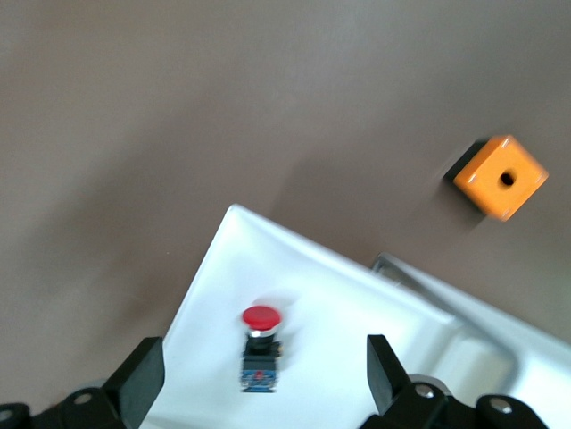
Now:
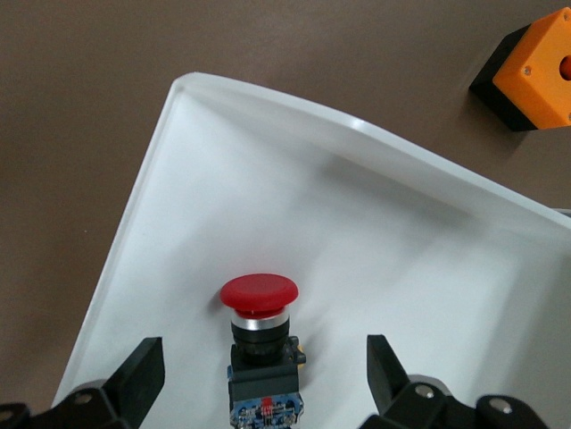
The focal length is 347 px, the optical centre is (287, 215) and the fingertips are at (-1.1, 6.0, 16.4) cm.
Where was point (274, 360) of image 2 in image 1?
[266, 352]
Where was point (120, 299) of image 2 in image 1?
[192, 310]
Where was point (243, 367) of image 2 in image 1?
[249, 353]
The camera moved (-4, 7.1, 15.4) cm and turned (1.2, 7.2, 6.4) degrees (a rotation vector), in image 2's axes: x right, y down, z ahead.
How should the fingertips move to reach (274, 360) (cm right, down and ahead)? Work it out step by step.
In image 1: (266, 352)
Lens distortion: small
Without the rotation = (266, 352) rotated by (-1.2, -7.2, -6.4) degrees = (238, 366)
Disparity in x = 238 - 274 = -36 px
Pixels from centre = 238 - 287 = -49 px
Depth = (focal length * move right - pixels from centre * move ahead) / disparity = (347 * (-4) - (-49) * 15.4) / (-36) = (-1388 - (-754.6)) / (-36) = -633.4 / (-36) = 17.6 cm
Right of the camera = (x - centre x) * depth / focal length = (274 - 287) * 17.6 / 347 = -0.7 cm
Down from the camera = (y - centre y) * depth / focal length = (360 - 215) * 17.6 / 347 = 7.4 cm
From the fingertips = (right, down, depth) - fingertips = (-0.7, 7.4, 17.6) - (-1.1, 6.0, 16.4) = (0.4, 1.4, 1.2) cm
Between the fingers? maybe
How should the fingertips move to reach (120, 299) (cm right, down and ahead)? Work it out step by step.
In image 1: (192, 310)
Lens distortion: small
Without the rotation = (192, 310) rotated by (-1.2, -7.2, -6.4) degrees = (155, 335)
Disparity in y = 335 - 299 = 36 px
Pixels from centre = 335 - 215 = 120 px
Depth = (focal length * move down - pixels from centre * move ahead) / disparity = (347 * 7.1 - 120 * 15.4) / 36 = (2463.7 - 1848) / 36 = 615.7 / 36 = 17.1 cm
Right of the camera = (x - centre x) * depth / focal length = (120 - 287) * 17.1 / 347 = -8.2 cm
Down from the camera = (y - centre y) * depth / focal length = (299 - 215) * 17.1 / 347 = 4.1 cm
From the fingertips = (right, down, depth) - fingertips = (-8.2, 4.1, 17.1) - (-1.1, 6.0, 16.4) = (-7.1, -1.9, 0.7) cm
Between the fingers? no
